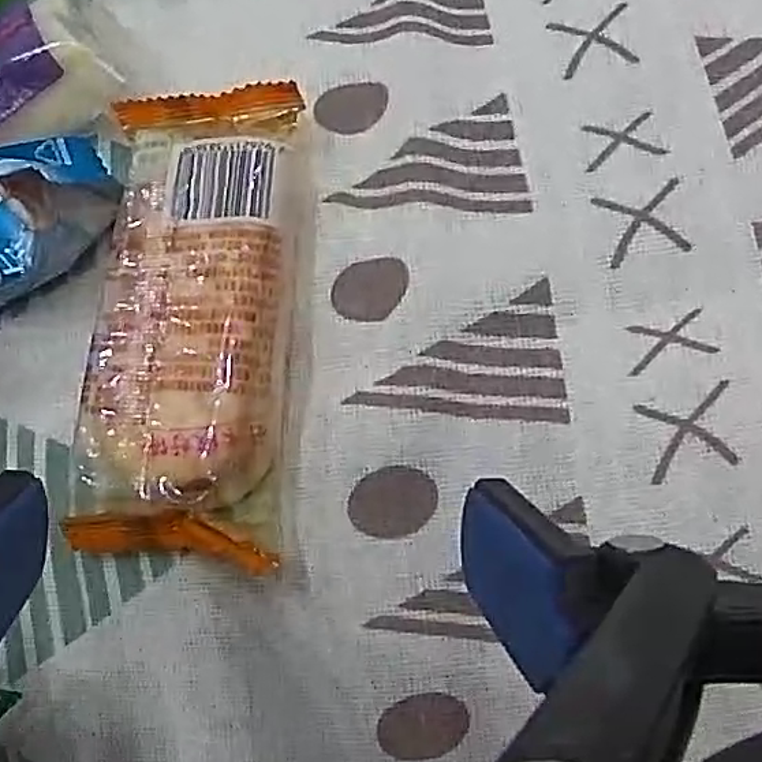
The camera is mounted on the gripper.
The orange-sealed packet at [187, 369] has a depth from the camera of 20 cm.
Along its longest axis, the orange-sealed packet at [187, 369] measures 10 cm.
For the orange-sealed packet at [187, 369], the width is 4 cm.
